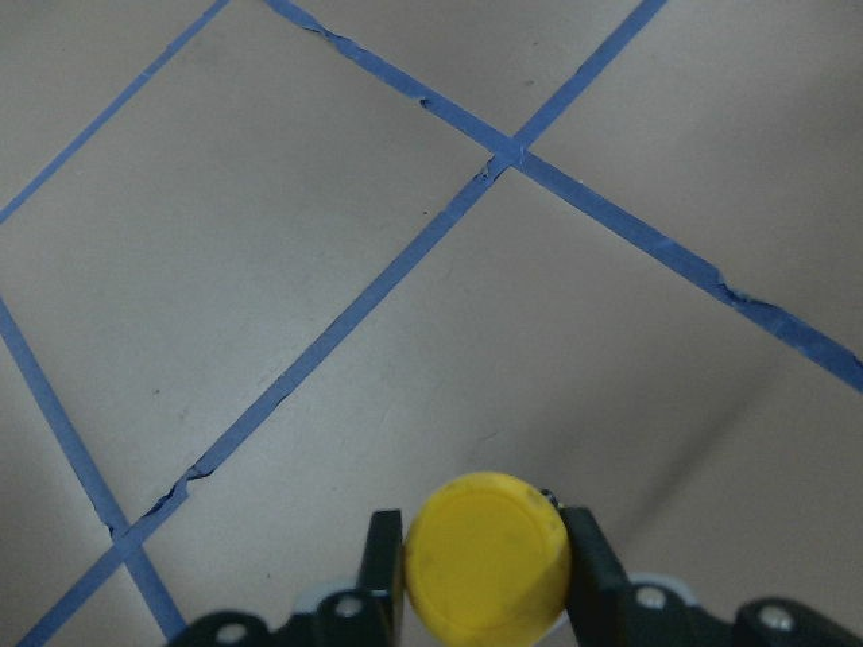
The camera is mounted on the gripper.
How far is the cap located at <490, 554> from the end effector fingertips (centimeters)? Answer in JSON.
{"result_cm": 2.1}
